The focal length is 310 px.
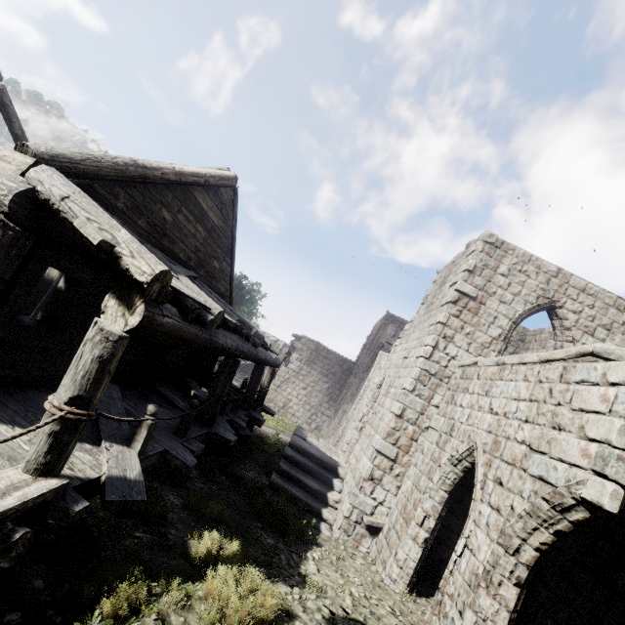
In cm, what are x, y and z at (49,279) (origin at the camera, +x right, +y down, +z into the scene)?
(-1179, -147, 1400)

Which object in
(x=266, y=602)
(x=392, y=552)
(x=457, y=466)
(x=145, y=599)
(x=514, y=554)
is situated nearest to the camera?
(x=145, y=599)

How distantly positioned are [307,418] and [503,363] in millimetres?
18094

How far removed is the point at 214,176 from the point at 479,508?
9244 millimetres

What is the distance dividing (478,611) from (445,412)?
499cm

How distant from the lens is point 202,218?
836cm

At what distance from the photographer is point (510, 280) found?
10.5 meters

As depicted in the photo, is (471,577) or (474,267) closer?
(471,577)

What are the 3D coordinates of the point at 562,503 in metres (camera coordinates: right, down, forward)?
(3.46, 2.64, 4.32)

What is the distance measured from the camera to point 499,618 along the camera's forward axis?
14.7 feet

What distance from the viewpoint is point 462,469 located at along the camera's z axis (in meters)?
7.24

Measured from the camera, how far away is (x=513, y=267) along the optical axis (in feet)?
34.9

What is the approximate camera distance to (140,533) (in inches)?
194

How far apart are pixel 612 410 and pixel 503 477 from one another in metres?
2.21

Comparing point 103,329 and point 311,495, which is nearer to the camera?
point 103,329

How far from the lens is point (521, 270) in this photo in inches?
417

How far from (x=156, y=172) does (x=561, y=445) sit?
853 cm

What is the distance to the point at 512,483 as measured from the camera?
17.7ft

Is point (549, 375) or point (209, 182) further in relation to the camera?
point (209, 182)

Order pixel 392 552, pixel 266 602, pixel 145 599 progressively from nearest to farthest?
pixel 145 599 < pixel 266 602 < pixel 392 552

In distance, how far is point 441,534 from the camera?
9125mm

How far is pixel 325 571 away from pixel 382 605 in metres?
1.19

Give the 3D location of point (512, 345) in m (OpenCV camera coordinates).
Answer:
(9.98, 1.63, 15.62)
